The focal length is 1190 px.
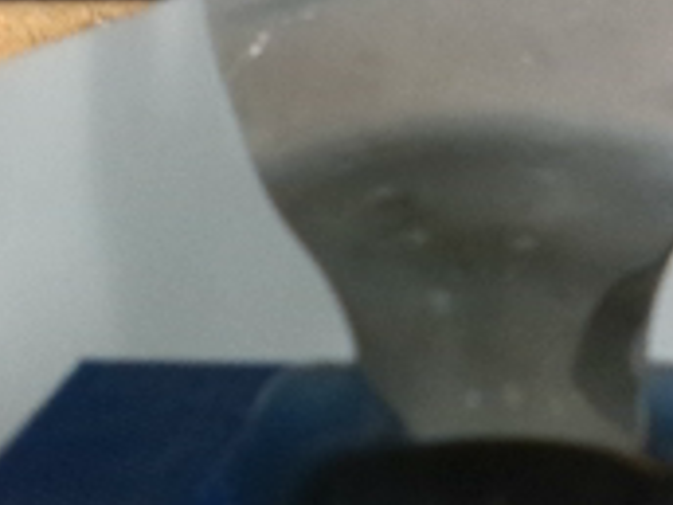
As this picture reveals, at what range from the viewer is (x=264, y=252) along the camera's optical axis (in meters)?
0.160

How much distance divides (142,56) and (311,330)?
0.047 meters

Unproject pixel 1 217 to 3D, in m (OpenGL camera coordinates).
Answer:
(-0.045, 0.005, -0.164)

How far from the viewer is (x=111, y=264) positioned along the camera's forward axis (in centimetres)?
16.1

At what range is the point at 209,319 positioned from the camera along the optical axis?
0.519ft

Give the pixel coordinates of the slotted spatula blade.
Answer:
(491,37)

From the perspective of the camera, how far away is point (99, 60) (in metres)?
0.171

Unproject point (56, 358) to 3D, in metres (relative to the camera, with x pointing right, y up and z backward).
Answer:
(-0.037, -0.014, -0.158)

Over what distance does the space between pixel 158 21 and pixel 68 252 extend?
3.6 cm

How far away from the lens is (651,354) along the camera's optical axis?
15.4 centimetres

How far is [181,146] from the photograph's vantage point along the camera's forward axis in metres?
0.166

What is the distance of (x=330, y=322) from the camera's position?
0.516 feet

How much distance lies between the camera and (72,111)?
16.8cm
